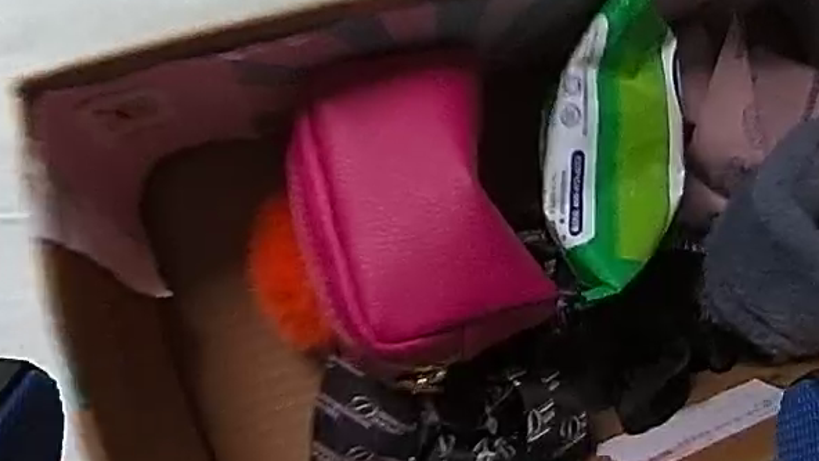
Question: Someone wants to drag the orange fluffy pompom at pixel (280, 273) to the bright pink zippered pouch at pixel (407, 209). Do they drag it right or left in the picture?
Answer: right

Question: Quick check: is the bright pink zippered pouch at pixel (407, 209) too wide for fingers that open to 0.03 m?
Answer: yes

